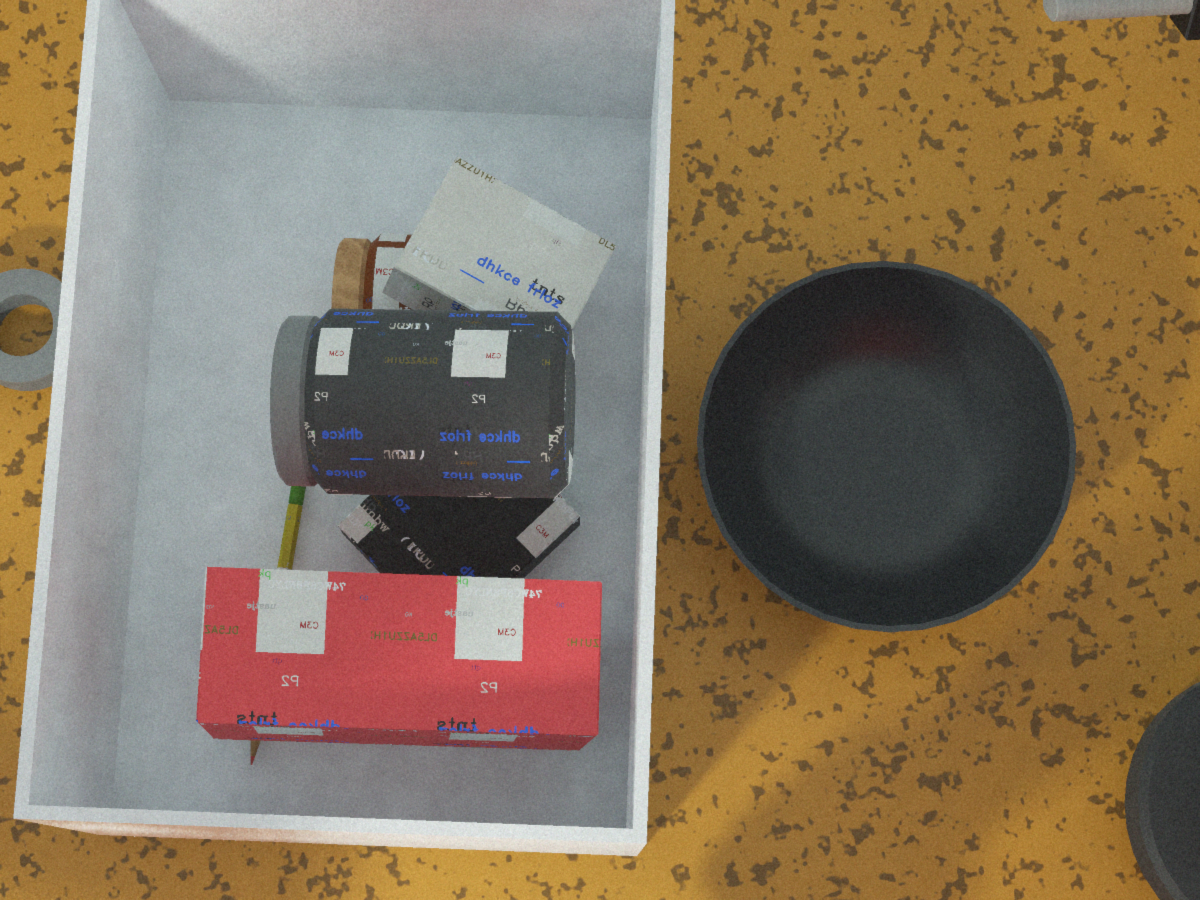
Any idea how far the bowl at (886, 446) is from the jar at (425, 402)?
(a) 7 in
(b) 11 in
(b)
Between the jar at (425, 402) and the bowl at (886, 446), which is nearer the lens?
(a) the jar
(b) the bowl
(a)
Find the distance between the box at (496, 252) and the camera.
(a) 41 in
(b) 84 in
(a)
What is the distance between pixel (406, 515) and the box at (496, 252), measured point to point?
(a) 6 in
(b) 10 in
(a)
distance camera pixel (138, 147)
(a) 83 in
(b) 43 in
(b)
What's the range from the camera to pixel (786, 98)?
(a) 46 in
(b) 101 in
(a)
